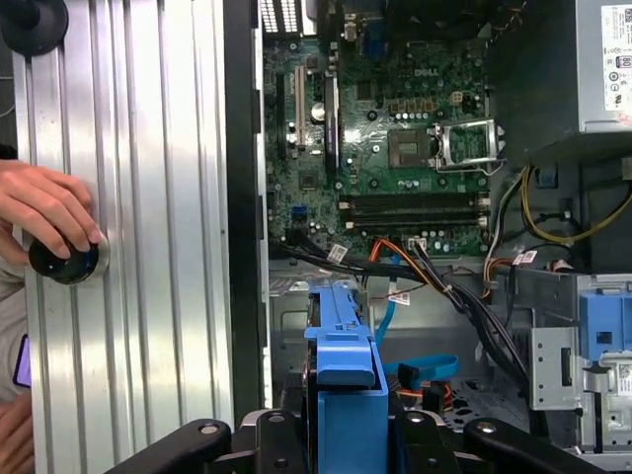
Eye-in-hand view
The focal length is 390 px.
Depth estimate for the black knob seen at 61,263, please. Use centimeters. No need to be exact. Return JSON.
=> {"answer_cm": 40}
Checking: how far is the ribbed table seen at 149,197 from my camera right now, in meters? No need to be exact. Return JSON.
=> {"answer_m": 0.45}
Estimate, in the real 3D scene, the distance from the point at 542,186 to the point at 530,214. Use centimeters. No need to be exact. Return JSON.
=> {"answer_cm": 4}
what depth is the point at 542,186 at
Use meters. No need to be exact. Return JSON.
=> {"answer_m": 0.43}
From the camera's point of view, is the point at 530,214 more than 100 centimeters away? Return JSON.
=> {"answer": false}
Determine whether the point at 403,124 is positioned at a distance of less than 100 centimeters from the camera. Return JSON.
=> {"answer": true}
